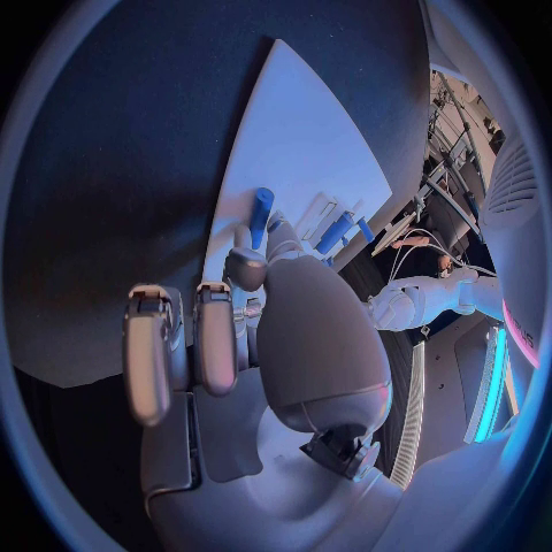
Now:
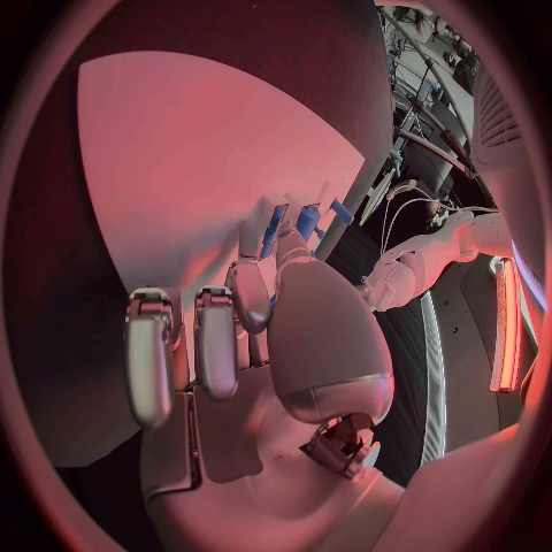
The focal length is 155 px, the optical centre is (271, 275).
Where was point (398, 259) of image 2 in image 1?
[403, 289]
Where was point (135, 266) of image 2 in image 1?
[233, 192]
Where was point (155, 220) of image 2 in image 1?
[263, 167]
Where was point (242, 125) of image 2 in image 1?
[329, 137]
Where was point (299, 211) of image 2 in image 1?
[341, 213]
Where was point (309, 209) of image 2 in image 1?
[347, 215]
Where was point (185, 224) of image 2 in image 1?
[275, 183]
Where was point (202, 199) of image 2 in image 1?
[292, 172]
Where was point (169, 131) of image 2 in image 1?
[297, 118]
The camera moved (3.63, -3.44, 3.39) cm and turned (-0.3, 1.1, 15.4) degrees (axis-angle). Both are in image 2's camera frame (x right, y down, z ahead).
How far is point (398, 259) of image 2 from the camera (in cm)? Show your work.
In image 1: (403, 289)
Lens distortion: too large to triangulate
Depth ≈ 29.8 cm
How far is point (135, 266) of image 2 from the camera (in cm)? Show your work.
In image 1: (233, 192)
Lens distortion: too large to triangulate
Depth ≈ 6.8 cm
